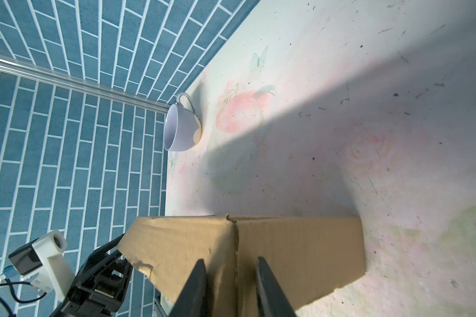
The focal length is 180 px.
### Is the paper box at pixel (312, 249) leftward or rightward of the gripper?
That's right.

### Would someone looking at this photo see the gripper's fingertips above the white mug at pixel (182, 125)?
No.

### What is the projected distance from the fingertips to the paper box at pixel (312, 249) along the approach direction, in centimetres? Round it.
That'd be 2 centimetres.

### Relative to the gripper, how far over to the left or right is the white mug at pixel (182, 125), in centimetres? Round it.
My estimate is 12 centimetres left.

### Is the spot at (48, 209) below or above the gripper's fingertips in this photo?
In the photo, the spot at (48, 209) is above the gripper's fingertips.

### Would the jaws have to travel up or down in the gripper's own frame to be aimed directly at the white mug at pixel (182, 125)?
Go down.

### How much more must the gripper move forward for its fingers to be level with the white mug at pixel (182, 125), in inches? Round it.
15 inches from the fingertips.

